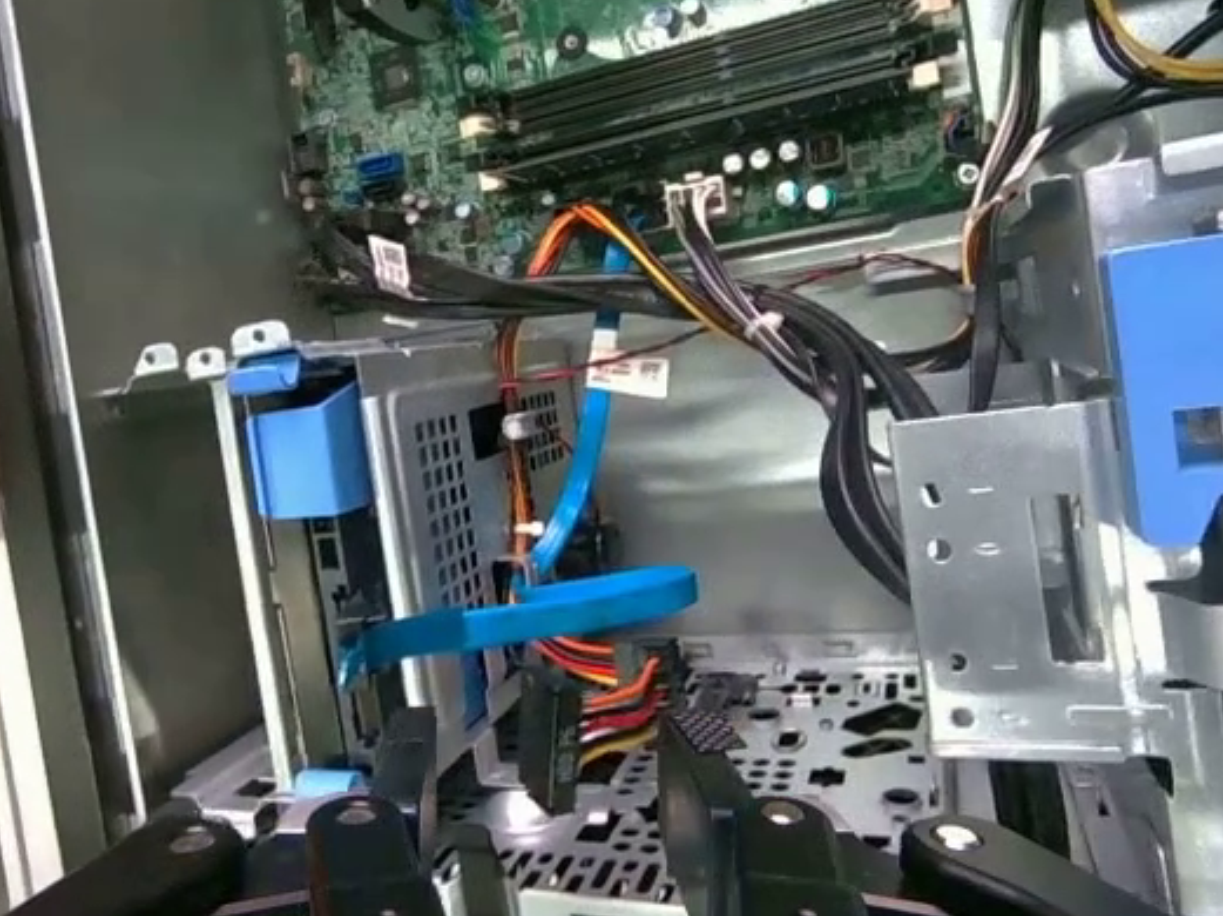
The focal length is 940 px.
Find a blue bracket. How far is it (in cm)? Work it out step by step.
Pixel: (1179, 294)
Edge pixels: (1173, 241), (1206, 529)
Size in the image = sqrt((1206 - 1173)^2 + (529 - 241)^2) = 290 px
Physical size ≈ 4.5 cm
Distance = focal length * physical size / size in the image = 940 * 4.5 / 290 = 14.6 cm
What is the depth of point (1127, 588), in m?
0.153
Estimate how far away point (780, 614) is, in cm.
33.9
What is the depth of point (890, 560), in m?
0.202
